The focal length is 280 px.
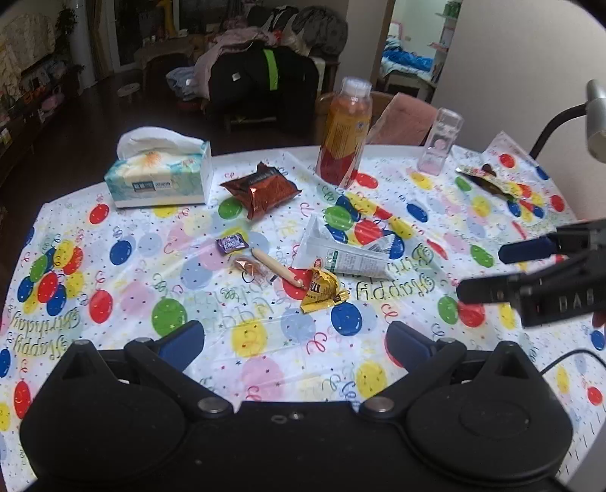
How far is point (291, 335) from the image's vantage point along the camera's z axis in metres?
0.308

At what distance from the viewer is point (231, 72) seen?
4.558 ft

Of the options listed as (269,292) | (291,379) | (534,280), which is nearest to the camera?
(534,280)

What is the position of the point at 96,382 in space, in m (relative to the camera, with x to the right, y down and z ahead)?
(-0.053, 0.033, 0.055)

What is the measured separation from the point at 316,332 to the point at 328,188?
0.237 m

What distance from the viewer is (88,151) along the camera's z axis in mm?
1682

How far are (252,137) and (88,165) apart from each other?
1.262 metres

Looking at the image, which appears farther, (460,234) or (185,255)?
(460,234)

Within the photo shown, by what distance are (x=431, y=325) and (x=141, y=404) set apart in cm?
34.6

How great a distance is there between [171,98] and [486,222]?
282.7cm

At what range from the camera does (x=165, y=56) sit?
2.239 meters

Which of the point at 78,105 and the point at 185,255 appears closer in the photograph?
the point at 185,255

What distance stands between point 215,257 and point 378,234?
236 mm

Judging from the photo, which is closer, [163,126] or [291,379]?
[291,379]

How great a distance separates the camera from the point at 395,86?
281.0 cm

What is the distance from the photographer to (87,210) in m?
0.390

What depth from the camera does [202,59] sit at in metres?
1.444

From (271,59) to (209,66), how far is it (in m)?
0.386

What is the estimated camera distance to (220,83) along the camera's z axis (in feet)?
4.623

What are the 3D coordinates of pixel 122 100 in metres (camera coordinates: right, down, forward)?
(-1.896, -1.701, 2.260)

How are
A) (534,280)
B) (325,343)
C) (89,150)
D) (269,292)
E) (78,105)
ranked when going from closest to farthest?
(534,280), (325,343), (269,292), (89,150), (78,105)

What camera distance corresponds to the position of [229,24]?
2.923 metres

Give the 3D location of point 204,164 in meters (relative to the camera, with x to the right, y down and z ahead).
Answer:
(-0.139, -0.139, 0.390)
